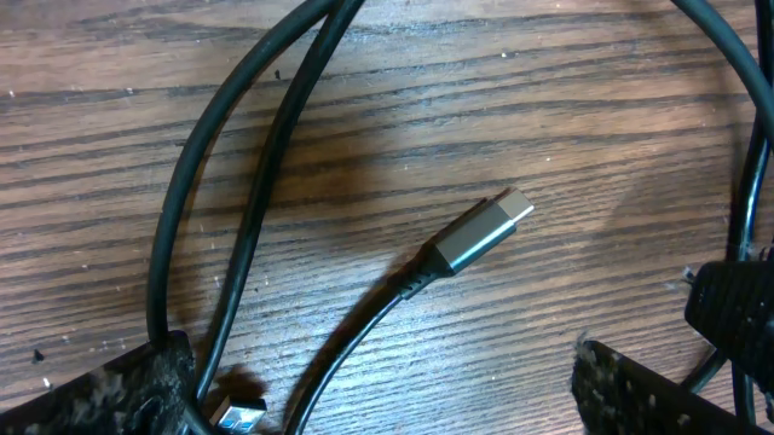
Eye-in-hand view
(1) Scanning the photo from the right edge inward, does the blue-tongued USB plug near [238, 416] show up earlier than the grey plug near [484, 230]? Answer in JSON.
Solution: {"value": "no"}
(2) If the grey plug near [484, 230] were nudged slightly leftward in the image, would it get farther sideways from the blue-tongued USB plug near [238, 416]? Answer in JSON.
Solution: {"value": "no"}
